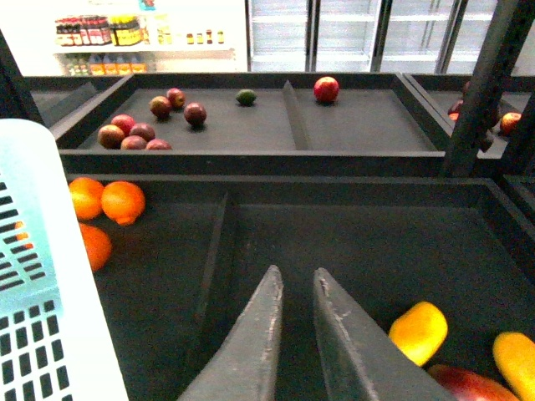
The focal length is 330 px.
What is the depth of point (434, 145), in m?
1.018
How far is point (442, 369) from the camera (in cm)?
46.1
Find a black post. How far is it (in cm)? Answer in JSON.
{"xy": [513, 17], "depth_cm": 53.8}
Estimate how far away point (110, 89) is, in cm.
134.2
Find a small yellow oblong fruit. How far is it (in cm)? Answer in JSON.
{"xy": [419, 332], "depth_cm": 49.0}
